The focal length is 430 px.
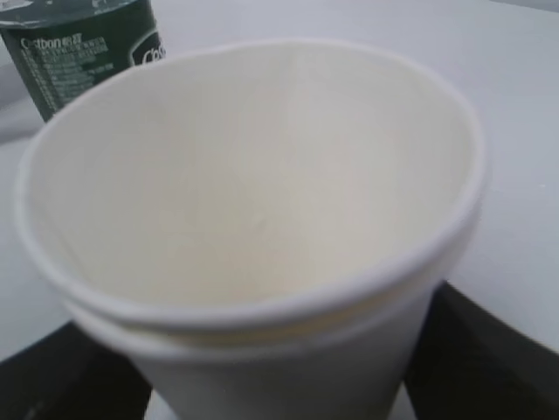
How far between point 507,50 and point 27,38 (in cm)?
27.4

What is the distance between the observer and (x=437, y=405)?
8.3 centimetres

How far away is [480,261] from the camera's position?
0.495ft

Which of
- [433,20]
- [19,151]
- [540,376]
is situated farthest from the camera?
[433,20]

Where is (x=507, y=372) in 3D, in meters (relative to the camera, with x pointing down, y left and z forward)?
(0.026, -0.034, 0.064)

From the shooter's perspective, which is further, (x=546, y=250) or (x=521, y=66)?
(x=521, y=66)

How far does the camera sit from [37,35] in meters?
0.154

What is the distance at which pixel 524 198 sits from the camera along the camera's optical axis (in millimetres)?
173

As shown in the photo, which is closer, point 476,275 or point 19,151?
point 476,275

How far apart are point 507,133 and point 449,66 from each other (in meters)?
0.085

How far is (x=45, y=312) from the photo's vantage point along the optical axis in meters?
0.157

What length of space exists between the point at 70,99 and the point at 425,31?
0.871 ft

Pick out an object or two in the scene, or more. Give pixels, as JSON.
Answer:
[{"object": "cup", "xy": [253, 192]}]

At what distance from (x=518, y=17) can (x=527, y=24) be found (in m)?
0.017

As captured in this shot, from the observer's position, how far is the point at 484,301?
13.8 cm

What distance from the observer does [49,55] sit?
0.158 meters

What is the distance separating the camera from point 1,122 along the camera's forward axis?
0.296m

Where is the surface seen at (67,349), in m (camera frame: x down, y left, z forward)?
(0.026, 0.035, 0.072)
